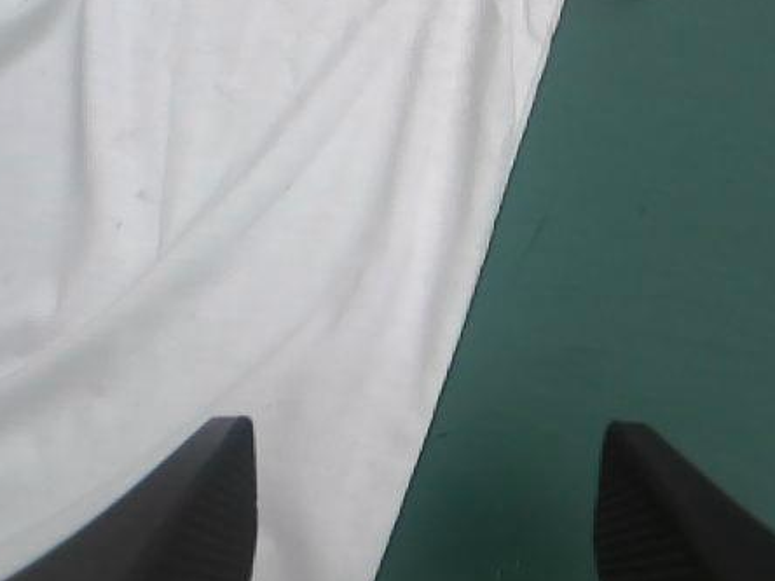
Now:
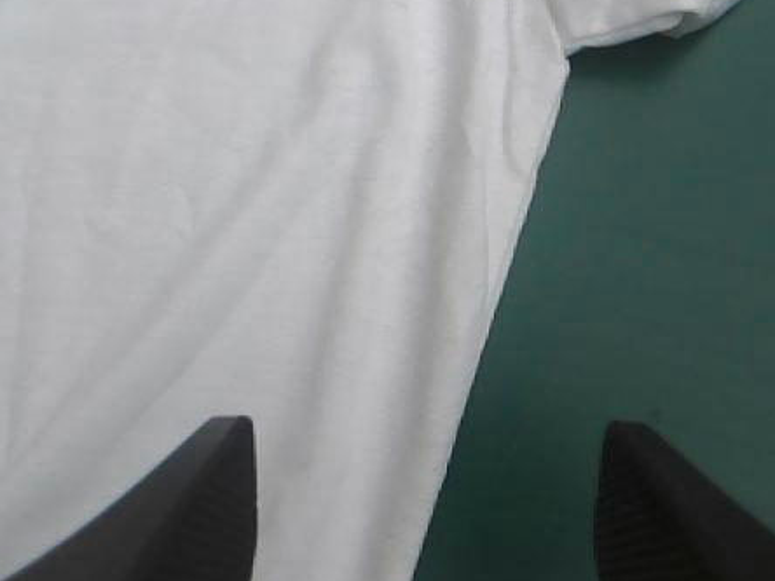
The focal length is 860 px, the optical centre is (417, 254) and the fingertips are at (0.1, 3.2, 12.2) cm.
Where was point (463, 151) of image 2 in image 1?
[495, 20]
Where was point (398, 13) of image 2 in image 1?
out of view
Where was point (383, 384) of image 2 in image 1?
[437, 192]
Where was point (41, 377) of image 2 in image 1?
[182, 195]
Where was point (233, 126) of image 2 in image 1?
[324, 14]
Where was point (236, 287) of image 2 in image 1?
[327, 125]
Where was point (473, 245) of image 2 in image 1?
[504, 87]
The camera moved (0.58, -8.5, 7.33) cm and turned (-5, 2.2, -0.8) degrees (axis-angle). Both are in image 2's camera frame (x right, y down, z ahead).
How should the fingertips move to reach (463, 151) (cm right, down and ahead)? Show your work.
Same point in image 1: (495, 20)
Lens distortion: small
Without the rotation = (495, 20) rotated by (5, -2.2, 0.8) degrees = (467, -61)
Shift in y = -61 - 151 = -212 px
Pixels from centre = -61 - 254 = -315 px
Depth = (focal length × move down - pixels from centre × move ahead) / shift = (860 × (-8.5) - (-315) × 7.33) / (-212) = (-7310 - (-2308.95)) / (-212) = -5001.05 / (-212) = 23.6 cm
Right of the camera = (x - centre x) × depth / focal length = (463 - 417) × 23.6 / 860 = 1.3 cm
Down from the camera = (y - centre y) × depth / focal length = (151 - 254) × 23.6 / 860 = -2.8 cm
Offset = (right, down, depth) - fingertips = (1.3, -2.8, 23.6) - (0.1, 3.2, 12.2) = (1.2, -6.0, 11.4) cm
Between the fingers? no
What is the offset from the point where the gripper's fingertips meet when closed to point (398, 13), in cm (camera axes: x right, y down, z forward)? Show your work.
Same point in image 1: out of view, so can't triangulate
Depth ≈ 25.4 cm
Right of the camera = (x - centre x) × depth / focal length = (398 - 417) × 25.4 / 860 = -0.6 cm
Down from the camera = (y - centre y) × depth / focal length = (13 - 254) × 25.4 / 860 = -7.1 cm
Offset = (right, down, depth) - fingertips = (-0.6, -7.1, 25.4) - (0.1, 3.2, 12.2) = (-0.7, -10.3, 13.2) cm
Between the fingers? no
